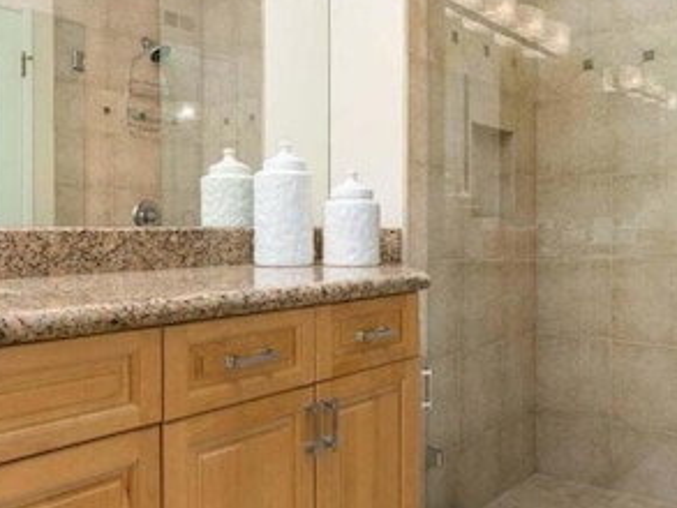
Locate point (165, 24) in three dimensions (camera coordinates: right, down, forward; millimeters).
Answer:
(-444, -592, 1688)

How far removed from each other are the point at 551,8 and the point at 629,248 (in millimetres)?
800

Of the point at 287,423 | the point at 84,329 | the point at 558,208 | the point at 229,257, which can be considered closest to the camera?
the point at 84,329

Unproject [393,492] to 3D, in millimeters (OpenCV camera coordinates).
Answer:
(118, 503, 1388)

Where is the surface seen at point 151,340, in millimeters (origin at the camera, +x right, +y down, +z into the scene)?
(-265, 123, 940)

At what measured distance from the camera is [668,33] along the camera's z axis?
190 centimetres

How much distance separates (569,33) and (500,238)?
27.1 inches

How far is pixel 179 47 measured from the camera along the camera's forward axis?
1.73m

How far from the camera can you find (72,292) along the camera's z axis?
3.50ft

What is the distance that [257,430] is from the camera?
1.10m

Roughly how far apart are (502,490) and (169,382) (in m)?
1.49

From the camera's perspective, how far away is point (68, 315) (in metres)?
0.83

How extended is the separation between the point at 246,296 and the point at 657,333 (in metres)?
1.56

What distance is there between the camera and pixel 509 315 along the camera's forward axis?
217 cm

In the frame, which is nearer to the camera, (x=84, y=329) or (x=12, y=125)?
(x=84, y=329)

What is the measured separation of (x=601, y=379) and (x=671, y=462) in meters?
0.32

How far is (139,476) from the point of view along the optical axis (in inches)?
36.7

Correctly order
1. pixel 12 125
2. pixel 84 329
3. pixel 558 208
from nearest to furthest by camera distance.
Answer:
1. pixel 84 329
2. pixel 12 125
3. pixel 558 208

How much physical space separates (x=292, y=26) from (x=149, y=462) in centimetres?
145

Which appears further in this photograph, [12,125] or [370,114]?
[370,114]

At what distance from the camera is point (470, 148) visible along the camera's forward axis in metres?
2.05

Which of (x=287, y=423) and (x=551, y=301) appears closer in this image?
(x=287, y=423)

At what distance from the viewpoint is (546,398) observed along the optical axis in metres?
2.26
